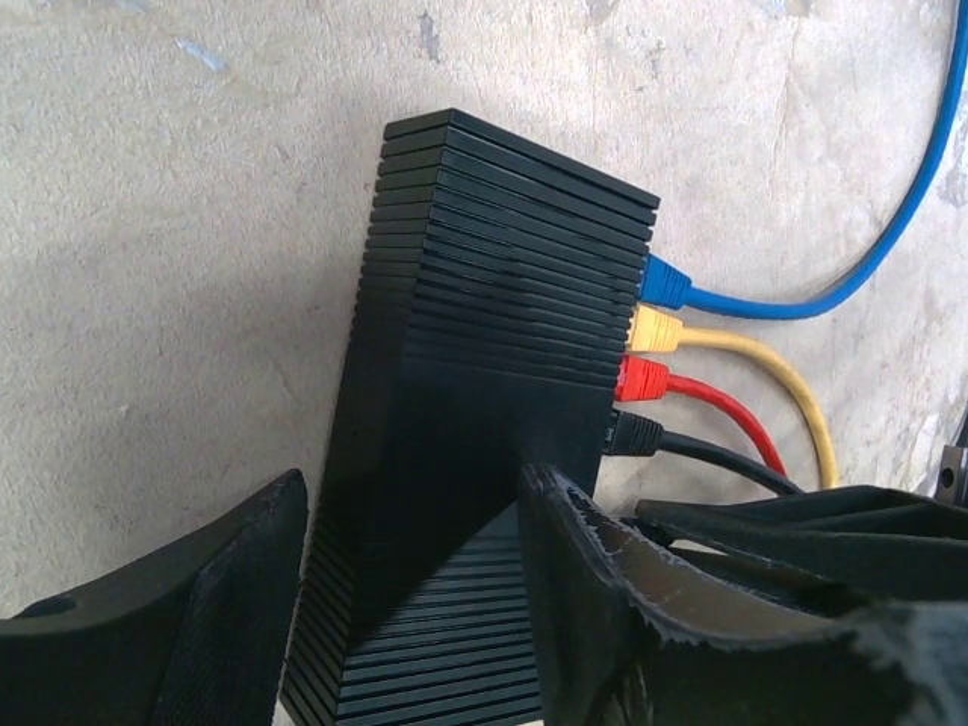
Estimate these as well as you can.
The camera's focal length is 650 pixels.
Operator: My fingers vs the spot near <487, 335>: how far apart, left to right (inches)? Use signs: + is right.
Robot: 0.6
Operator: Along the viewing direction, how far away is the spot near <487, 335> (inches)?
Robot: 5.5
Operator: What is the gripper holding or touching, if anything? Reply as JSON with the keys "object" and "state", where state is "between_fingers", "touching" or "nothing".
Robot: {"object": "black ribbed box", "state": "between_fingers"}
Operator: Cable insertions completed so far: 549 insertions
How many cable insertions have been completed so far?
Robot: 549 cable insertions have been completed so far.
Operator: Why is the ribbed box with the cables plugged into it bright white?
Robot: It isn't white; the ribbed box is black.
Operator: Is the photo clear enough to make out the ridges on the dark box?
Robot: Yes, the light is good enough and the focus sharp enough that the ridges show clearly.
